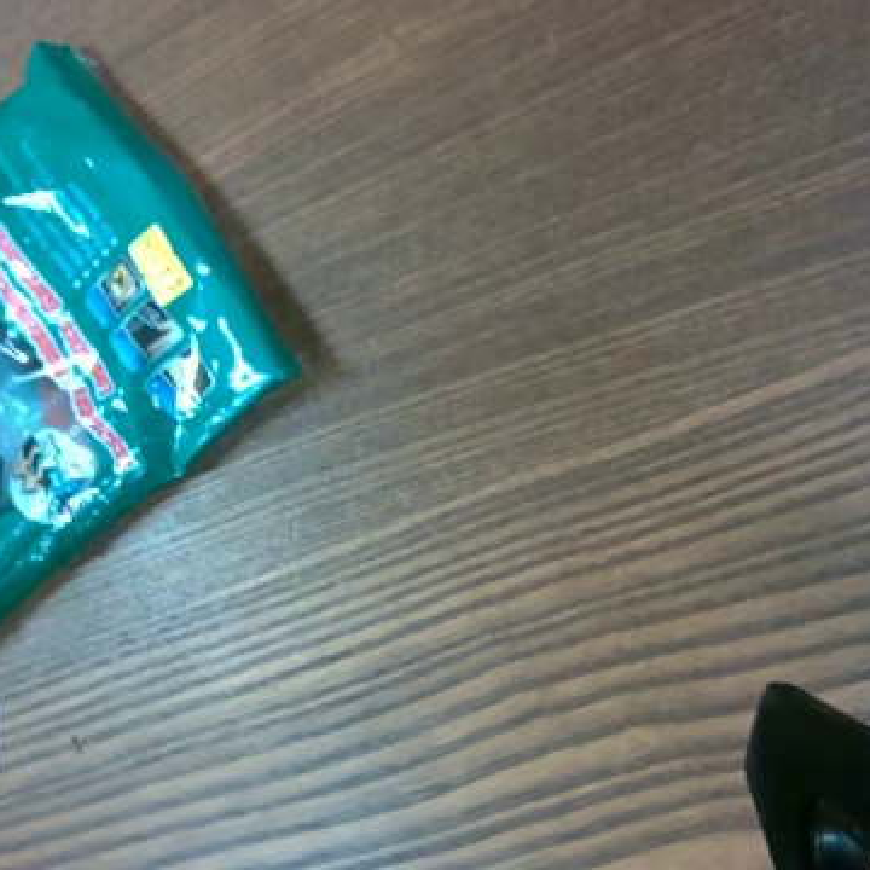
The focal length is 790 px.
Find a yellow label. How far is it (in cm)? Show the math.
Location: (155, 262)
Edge pixels: (141, 235), (177, 295)
Apparent size = √((177 - 141)² + (295 - 235)²) = 70 px
True size ≈ 2.1 cm
Depth = focal length · true size / apparent size = 790 · 2.1 / 70 = 23.7 cm
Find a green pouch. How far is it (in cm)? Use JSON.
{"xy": [44, 349], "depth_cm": 24.0}
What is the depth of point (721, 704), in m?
0.196
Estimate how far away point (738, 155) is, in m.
0.196
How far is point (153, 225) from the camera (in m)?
0.226
